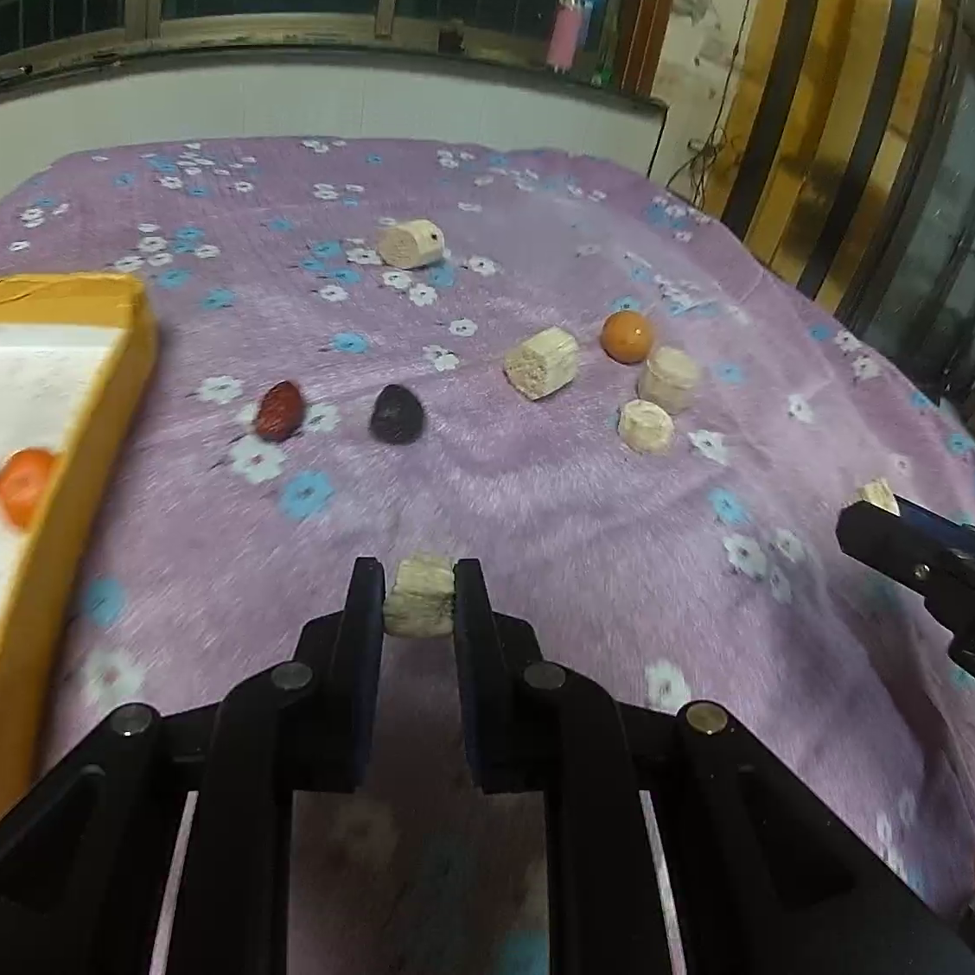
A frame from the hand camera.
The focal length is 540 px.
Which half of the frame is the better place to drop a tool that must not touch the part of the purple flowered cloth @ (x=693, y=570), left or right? left
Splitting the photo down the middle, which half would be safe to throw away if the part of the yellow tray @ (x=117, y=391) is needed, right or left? right
